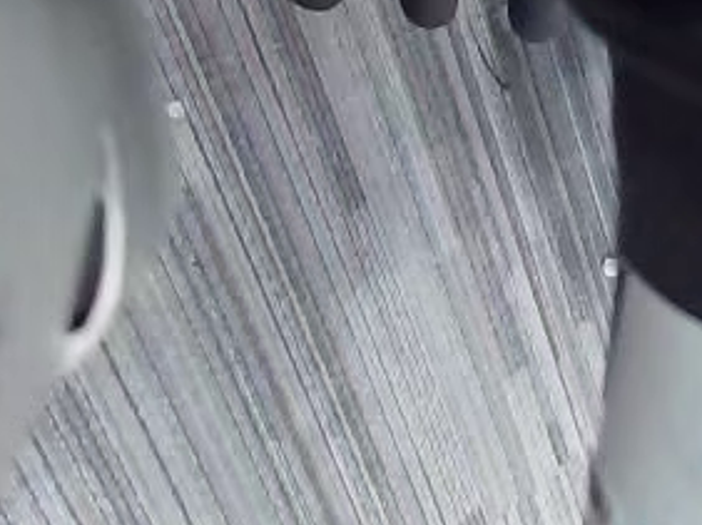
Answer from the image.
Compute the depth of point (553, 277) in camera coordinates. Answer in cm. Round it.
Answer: 76
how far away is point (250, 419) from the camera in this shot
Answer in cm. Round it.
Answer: 67
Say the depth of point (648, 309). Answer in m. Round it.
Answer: 0.07
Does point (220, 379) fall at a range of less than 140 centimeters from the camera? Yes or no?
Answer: Yes.
